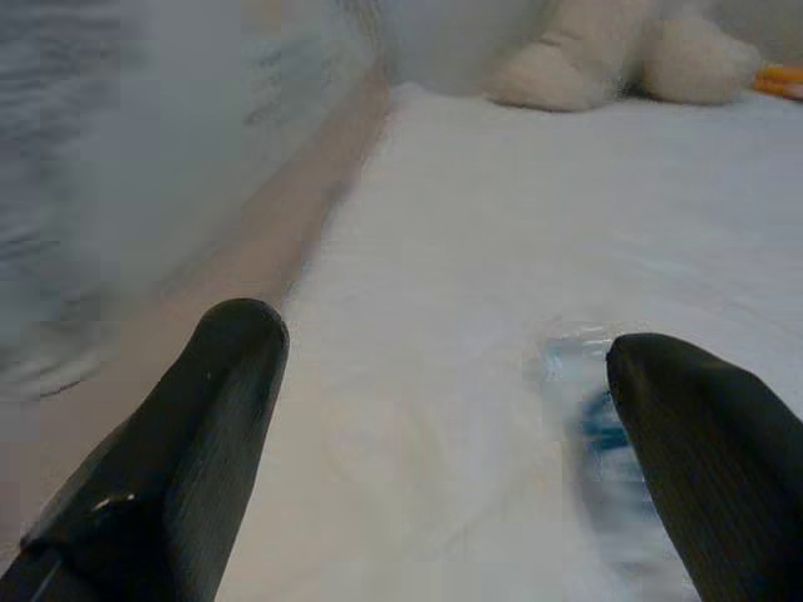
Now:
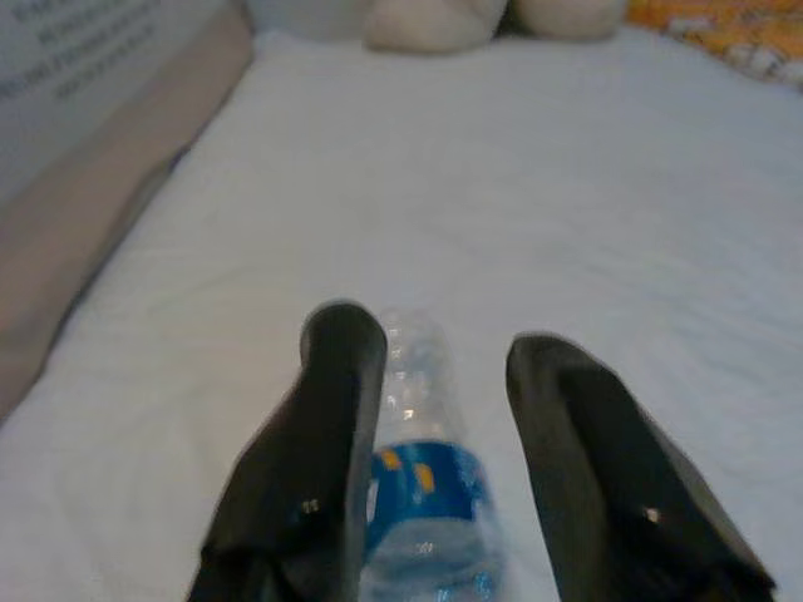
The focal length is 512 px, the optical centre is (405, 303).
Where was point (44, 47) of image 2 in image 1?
[271, 97]
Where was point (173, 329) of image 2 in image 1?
[362, 324]
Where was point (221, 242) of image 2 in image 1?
[390, 260]
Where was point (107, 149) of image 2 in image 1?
[300, 178]
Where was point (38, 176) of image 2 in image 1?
[260, 195]
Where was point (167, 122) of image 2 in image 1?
[338, 159]
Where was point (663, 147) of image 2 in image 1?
[791, 210]
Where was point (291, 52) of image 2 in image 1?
[427, 104]
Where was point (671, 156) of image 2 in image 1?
[800, 218]
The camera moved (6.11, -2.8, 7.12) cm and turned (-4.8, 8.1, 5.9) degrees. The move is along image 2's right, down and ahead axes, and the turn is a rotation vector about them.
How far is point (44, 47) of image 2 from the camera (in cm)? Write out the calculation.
Match in image 1: (271, 97)
Lens distortion: small
Without the rotation = (271, 97) rotated by (4.8, -8.1, -5.9) degrees = (158, 53)
Shift in x = 158 − 44 = 114 px
Pixels from centre = 158 − 405 = -247 px
Depth = (focal length × move right − pixels from centre × move ahead) / shift = (512 × 6.11 − (-247) × 7.12) / 114 = (3128.32 − (-1758.64)) / 114 = 4886.96 / 114 = 42.9 cm
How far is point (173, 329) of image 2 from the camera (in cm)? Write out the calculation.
Match in image 1: (362, 324)
Lens distortion: small
Without the rotation = (362, 324) rotated by (4.8, -8.1, -5.9) degrees = (288, 289)
Shift in x = 288 − 173 = 115 px
Pixels from centre = 288 − 405 = -117 px
Depth = (focal length × move right − pixels from centre × move ahead) / shift = (512 × 6.11 − (-117) × 7.12) / 115 = (3128.32 − (-833.04)) / 115 = 3961.36 / 115 = 34.4 cm
